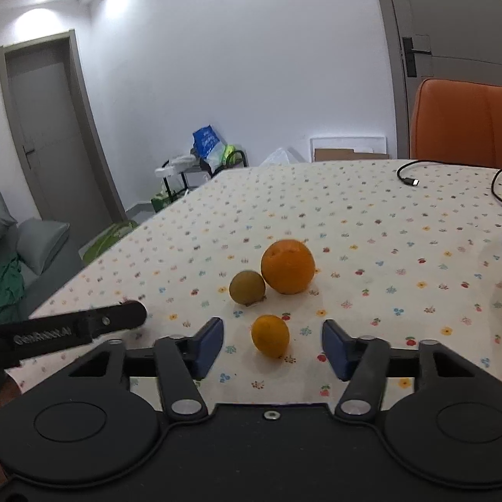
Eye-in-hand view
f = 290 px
**From this photo, how wide is the green-brown fruit at (247, 287), in centimeters? Digits only.**
2.9

**From this photo, how wide is the small orange at (270, 335), in centimeters? Digits only.**
2.4

**Report the depth value at the orange chair at (488, 124). [centimeters] Digits only.**
46.0

